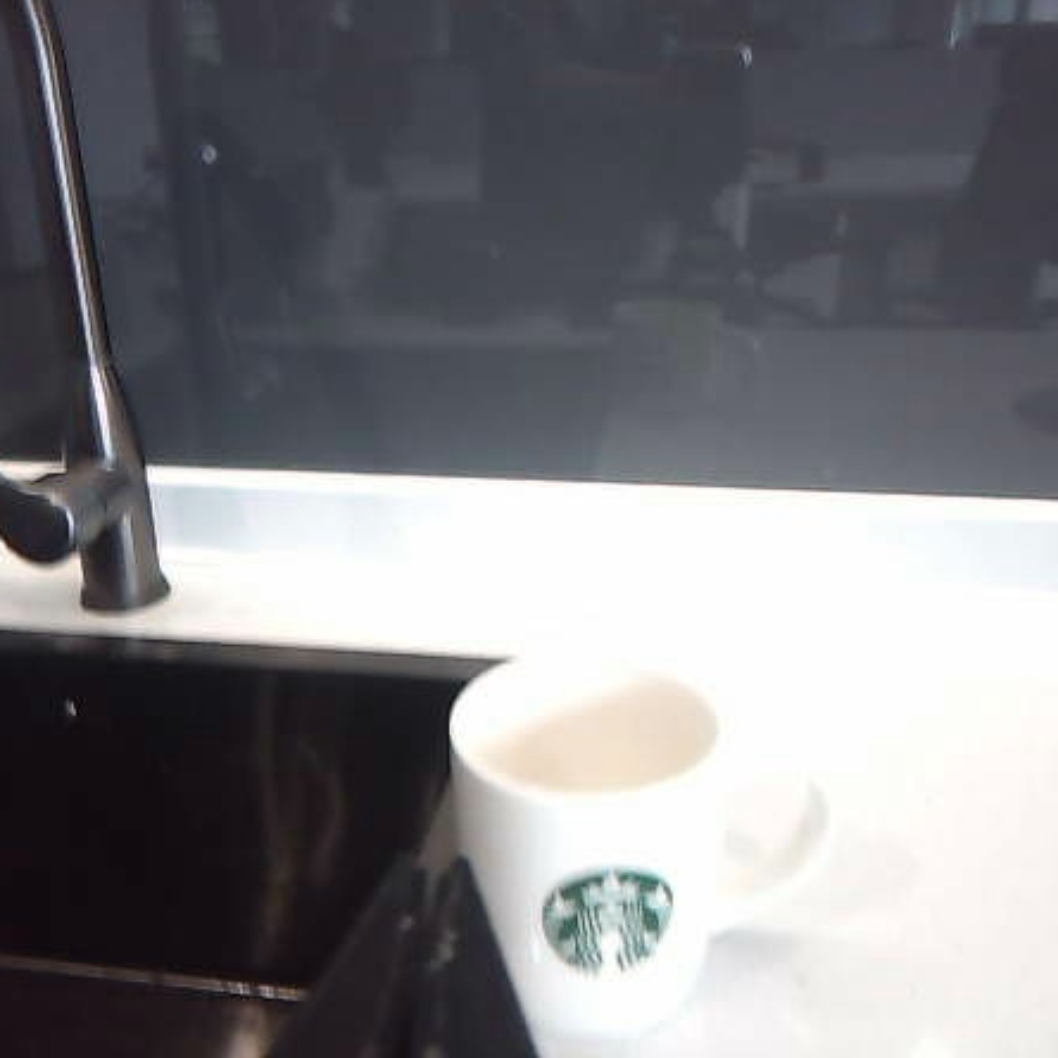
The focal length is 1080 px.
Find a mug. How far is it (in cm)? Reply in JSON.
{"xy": [590, 778], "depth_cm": 38.1}
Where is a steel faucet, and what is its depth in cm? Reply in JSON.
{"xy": [89, 509], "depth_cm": 55.6}
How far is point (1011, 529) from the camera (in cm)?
59.6
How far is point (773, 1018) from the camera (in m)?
0.336
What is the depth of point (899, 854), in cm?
40.9
